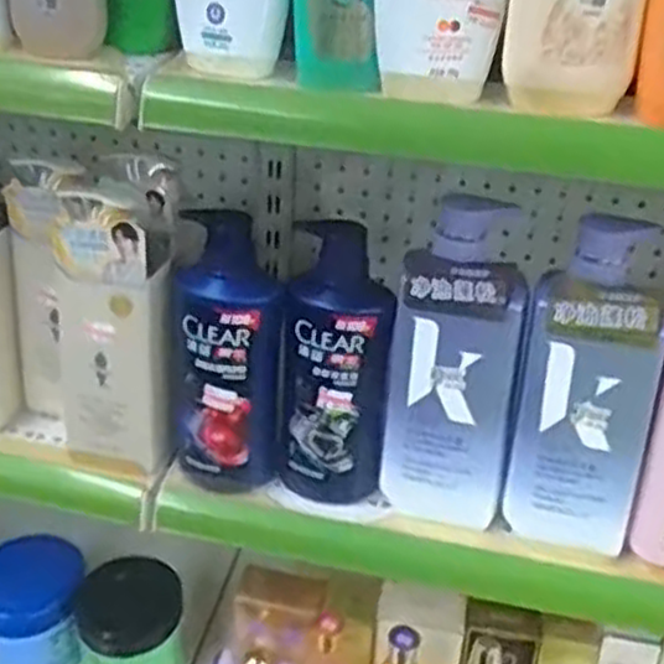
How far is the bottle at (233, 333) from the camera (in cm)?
64.1
